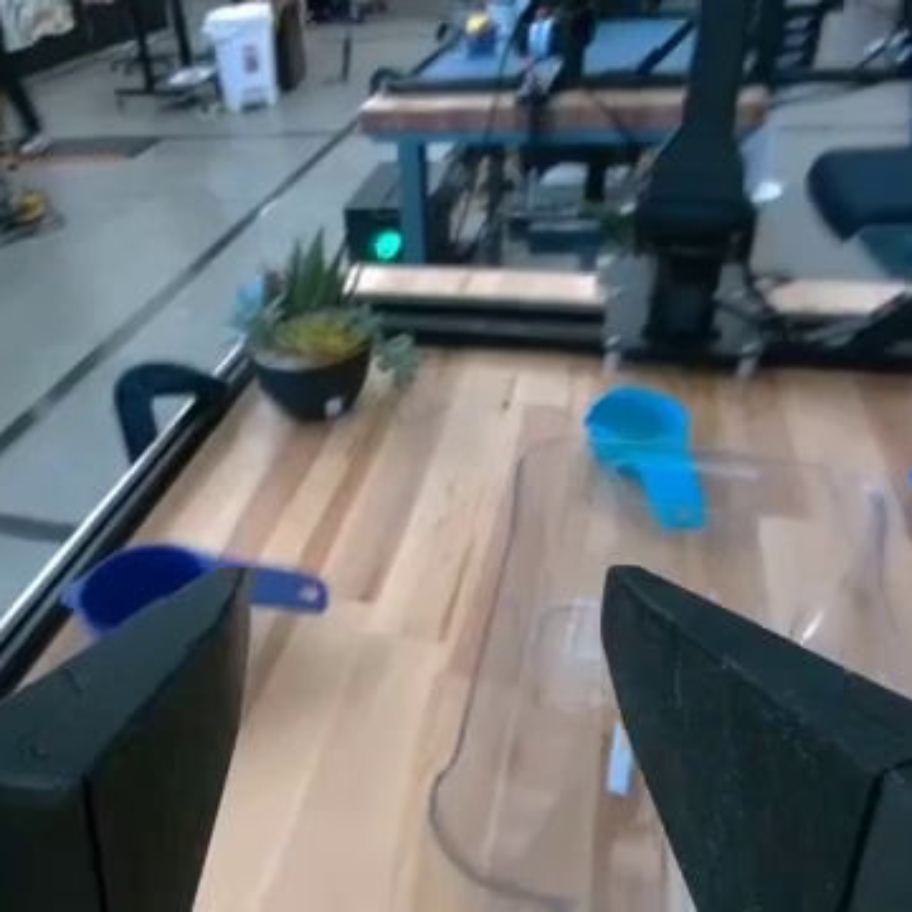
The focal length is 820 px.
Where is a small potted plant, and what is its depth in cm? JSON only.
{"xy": [315, 340], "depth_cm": 63.9}
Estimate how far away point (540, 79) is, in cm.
162.7
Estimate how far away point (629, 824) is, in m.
0.369
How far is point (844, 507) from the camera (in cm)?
53.3
